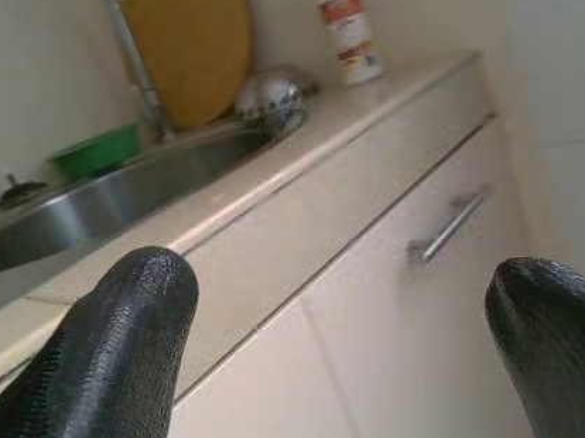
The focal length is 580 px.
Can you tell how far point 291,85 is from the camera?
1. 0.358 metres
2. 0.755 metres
2
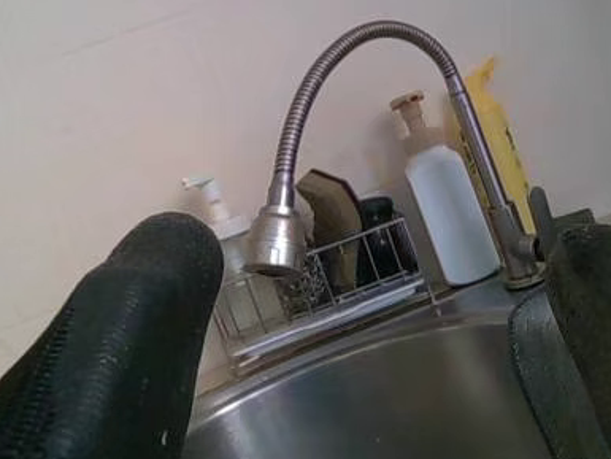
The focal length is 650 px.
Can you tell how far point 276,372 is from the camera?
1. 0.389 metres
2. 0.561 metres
2
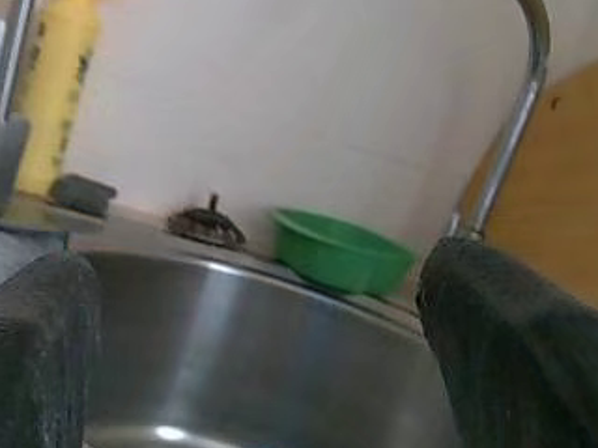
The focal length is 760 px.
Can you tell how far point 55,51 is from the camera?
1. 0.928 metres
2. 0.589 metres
2
